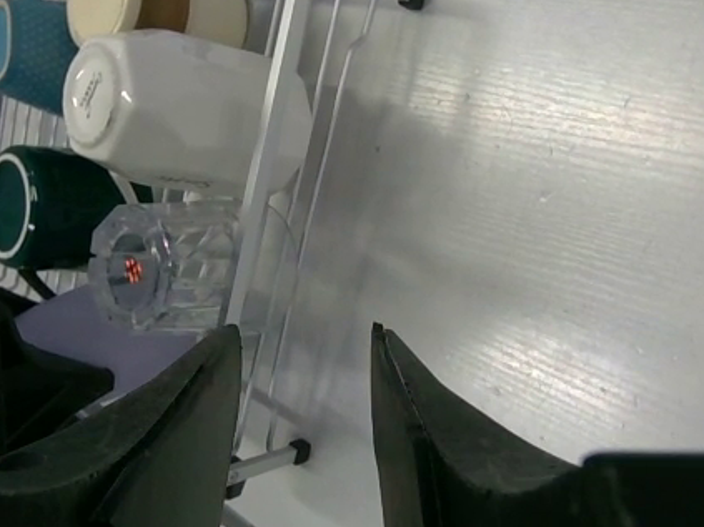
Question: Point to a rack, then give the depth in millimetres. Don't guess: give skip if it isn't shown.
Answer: (x=295, y=80), 350 millimetres

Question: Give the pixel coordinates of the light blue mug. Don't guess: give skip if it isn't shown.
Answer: (x=15, y=40)

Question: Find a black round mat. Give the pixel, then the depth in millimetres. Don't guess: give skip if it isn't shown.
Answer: skip

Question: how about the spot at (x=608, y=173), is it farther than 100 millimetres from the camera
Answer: Yes.

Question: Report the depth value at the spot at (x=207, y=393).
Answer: Approximately 110 millimetres.

